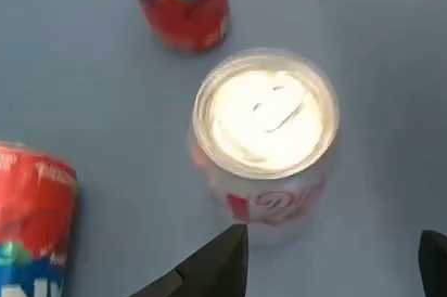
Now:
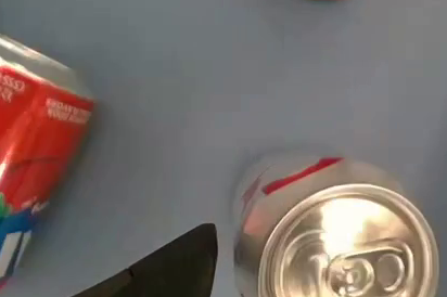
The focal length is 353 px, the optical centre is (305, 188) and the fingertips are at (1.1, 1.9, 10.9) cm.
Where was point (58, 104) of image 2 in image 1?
[44, 166]
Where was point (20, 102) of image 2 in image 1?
[16, 168]
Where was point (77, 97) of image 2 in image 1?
[58, 161]
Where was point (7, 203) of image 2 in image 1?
[26, 248]
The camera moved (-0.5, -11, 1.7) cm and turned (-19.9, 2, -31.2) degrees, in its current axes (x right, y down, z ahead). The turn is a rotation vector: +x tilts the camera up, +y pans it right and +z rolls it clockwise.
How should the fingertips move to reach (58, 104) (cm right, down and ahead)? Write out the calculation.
In image 1: (44, 166)
Lens distortion: small
Corrected for the turn = (44, 166) rotated by (19.9, -2, 31.2) degrees = (74, -132)
Shift in y = -132 - 104 = -236 px
Pixels from centre = -132 - 188 = -320 px
Depth = (focal length × move down - pixels from centre × move ahead) / shift = (353 × (-11) - (-320) × 1.7) / (-236) = (-3883 - (-544)) / (-236) = -3339 / (-236) = 14.1 cm
Right of the camera ≈ -10.0 cm
Down from the camera ≈ -3.4 cm
Offset = (right, down, depth) - fingertips = (-10.0, -3.4, 14.1) - (1.1, 1.9, 10.9) = (-11.1, -5.3, 3.2) cm
If I closed now, would that point be between the fingertips? no
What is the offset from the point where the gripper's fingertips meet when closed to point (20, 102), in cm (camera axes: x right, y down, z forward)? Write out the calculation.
In image 1: (16, 168)
Lens distortion: small
Corrected for the turn = (16, 168) rotated by (19.9, -2, 31.2) degrees = (42, -151)
Shift in y = -151 - 102 = -253 px
Pixels from centre = -151 - 188 = -339 px
Depth = (focal length × move down - pixels from centre × move ahead) / shift = (353 × (-11) - (-339) × 1.7) / (-253) = (-3883 - (-576.3)) / (-253) = -3306.7 / (-253) = 13.1 cm
Right of the camera ≈ -10.8 cm
Down from the camera ≈ -3.2 cm
Offset = (right, down, depth) - fingertips = (-10.8, -3.2, 13.1) - (1.1, 1.9, 10.9) = (-11.9, -5.1, 2.2) cm
If I closed now, would that point be between the fingertips? no
